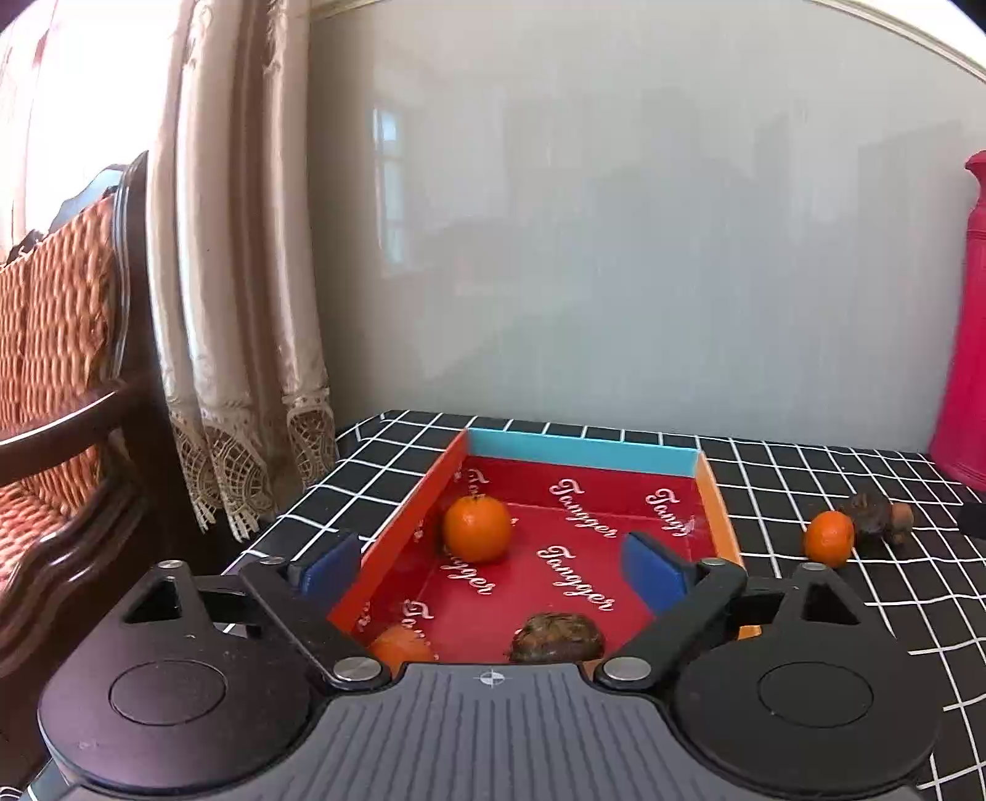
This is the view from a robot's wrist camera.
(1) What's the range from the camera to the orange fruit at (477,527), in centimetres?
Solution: That's 26 cm.
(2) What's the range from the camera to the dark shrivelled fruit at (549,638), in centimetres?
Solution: That's 18 cm.
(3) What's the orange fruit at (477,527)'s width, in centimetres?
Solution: Best guess: 4 cm.
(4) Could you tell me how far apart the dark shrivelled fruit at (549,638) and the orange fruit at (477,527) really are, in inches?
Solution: My estimate is 4 in.
